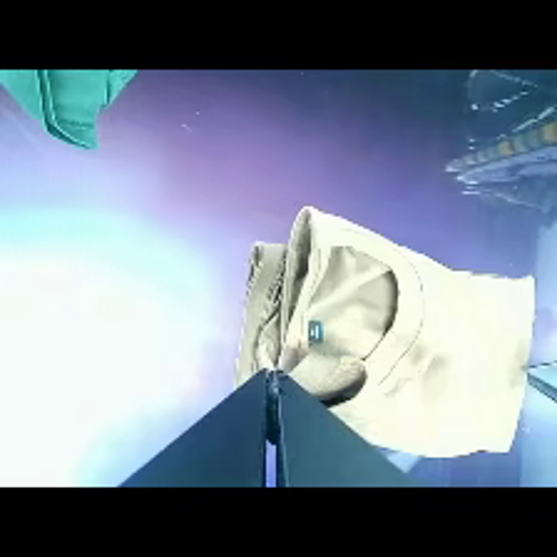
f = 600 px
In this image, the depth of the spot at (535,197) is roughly 636 millimetres.
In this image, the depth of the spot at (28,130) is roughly 421 millimetres.
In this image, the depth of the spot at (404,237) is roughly 564 millimetres.
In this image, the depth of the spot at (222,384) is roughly 485 millimetres.
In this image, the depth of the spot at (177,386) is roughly 469 millimetres.
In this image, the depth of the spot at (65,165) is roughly 432 millimetres.
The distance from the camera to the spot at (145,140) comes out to 458 millimetres.
